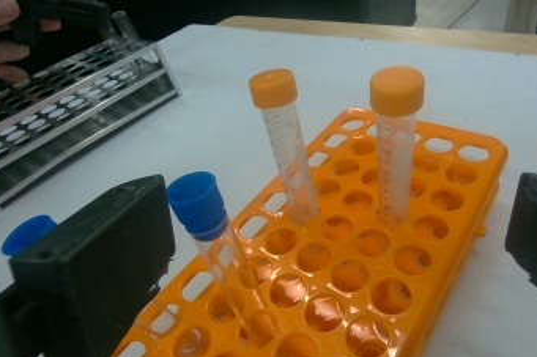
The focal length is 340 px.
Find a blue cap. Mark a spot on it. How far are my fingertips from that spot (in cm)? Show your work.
Where the fingertips would meet: at (341, 208), depth: about 11.2 cm
Blue cap: at (192, 192), depth: about 10.9 cm
Ahead = object depth - fingertip depth = 10.9 - 11.2 = -0.3 cm
Right of the fingertips: about -4.8 cm
Down from the fingertips: about -0.5 cm
Distance = sqrt(ahead^2 + right^2 + down^2) = sqrt((-0.3)^2 + (-4.8)^2 + (-0.5)^2) = 4.8 cm
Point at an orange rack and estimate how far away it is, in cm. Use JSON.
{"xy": [358, 276], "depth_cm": 17.3}
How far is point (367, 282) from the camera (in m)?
0.163
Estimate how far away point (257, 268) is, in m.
0.182
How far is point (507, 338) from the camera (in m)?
0.180
